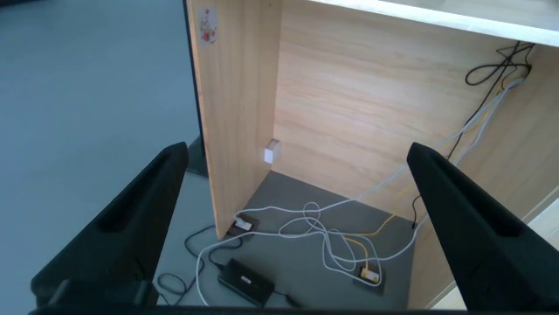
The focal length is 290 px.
[request] Camera-to-point [169, 266] range?
A) 2339 millimetres
B) 1085 millimetres
C) 503 millimetres
D) 233 millimetres
[reply] B) 1085 millimetres
[request] Camera-to-point [132, 115] range?
A) 6629 millimetres
B) 3375 millimetres
C) 13019 millimetres
D) 1719 millimetres
[reply] D) 1719 millimetres
[request] Camera-to-point [294, 202] range?
A) 1327 millimetres
B) 2645 millimetres
C) 1874 millimetres
[reply] A) 1327 millimetres
[request] Camera-to-point [327, 297] range?
A) 641 millimetres
B) 2884 millimetres
C) 1747 millimetres
D) 1058 millimetres
[reply] D) 1058 millimetres
